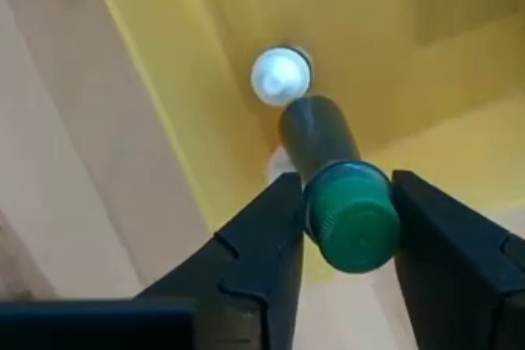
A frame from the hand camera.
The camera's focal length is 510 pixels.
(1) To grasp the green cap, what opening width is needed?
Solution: 1.5 centimeters.
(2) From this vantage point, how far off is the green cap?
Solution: 9.1 centimeters.
